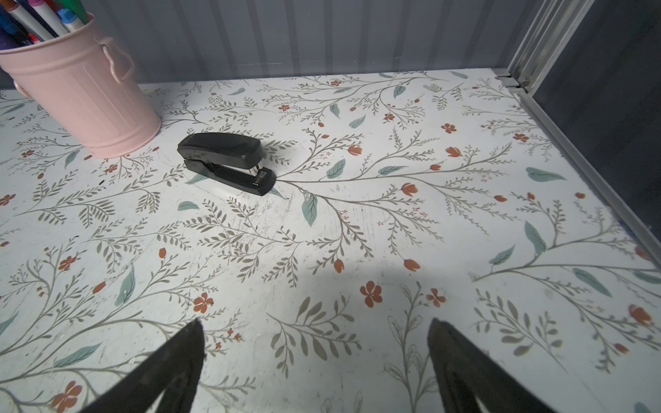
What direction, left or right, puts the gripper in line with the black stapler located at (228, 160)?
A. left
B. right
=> A
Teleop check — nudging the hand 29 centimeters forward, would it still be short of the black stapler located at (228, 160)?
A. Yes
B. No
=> B
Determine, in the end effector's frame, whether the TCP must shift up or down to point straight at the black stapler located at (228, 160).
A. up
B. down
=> A
